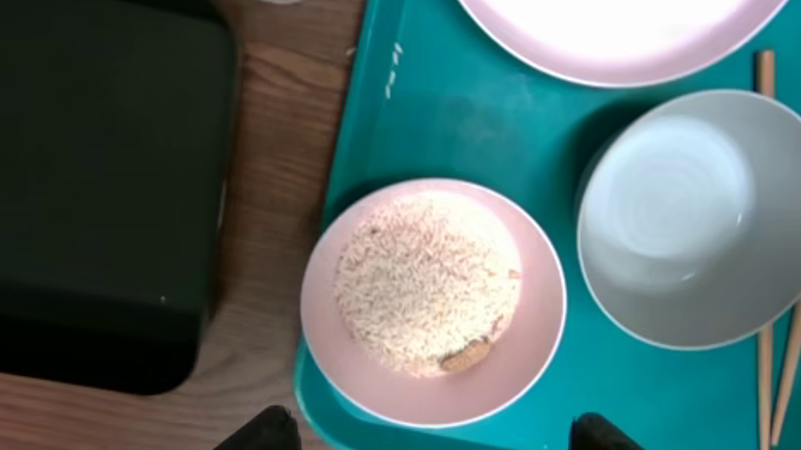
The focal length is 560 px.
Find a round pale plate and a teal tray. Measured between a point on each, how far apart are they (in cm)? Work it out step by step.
Round pale plate: at (456, 399), depth: about 27.8 cm
Teal tray: at (456, 115), depth: about 27.7 cm
Difference across the image: about 14.2 cm
Depth difference = 27.8 - 27.7 = 0.1 cm
Total distance = sqrt(difference across the image^2 + depth difference^2) = sqrt(14.2^2 + 0.1^2) = 14.2 cm
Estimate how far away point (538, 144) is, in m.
0.283
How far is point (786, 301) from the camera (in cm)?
26.2
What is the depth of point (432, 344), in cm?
28.6
